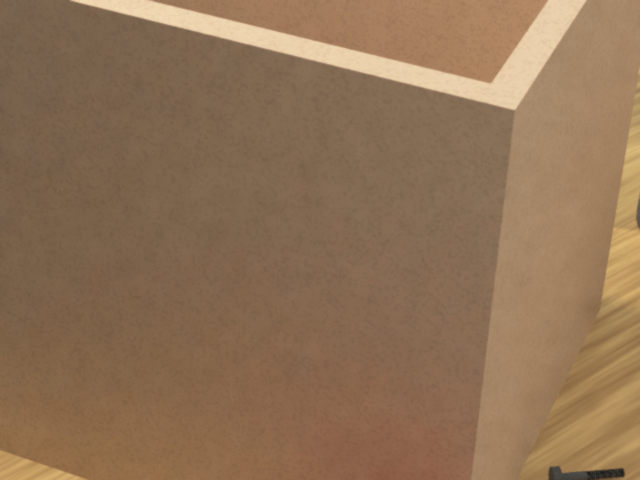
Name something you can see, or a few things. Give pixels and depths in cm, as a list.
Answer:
- bolt (584,475): 72.6 cm

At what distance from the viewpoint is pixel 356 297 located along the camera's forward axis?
0.613 meters

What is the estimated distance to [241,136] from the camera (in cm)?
59.5

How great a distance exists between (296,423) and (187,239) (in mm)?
83

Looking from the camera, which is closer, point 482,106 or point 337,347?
point 482,106

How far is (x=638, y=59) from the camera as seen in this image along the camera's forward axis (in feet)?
2.433

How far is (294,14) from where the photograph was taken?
0.791 meters

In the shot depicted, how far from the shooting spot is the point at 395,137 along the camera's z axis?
0.570 meters

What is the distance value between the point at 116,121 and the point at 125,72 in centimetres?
2.1

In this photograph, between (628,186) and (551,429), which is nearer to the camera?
(551,429)

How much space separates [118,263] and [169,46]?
9.9 centimetres

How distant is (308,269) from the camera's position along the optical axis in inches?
24.20

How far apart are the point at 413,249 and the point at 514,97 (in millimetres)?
68

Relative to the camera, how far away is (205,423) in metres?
0.677

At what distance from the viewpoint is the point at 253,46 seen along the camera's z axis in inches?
22.55

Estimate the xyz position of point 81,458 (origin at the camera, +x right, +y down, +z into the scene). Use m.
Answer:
(-0.096, 0.088, 0.717)

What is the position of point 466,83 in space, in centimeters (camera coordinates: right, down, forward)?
(4.6, -4.9, 55.8)
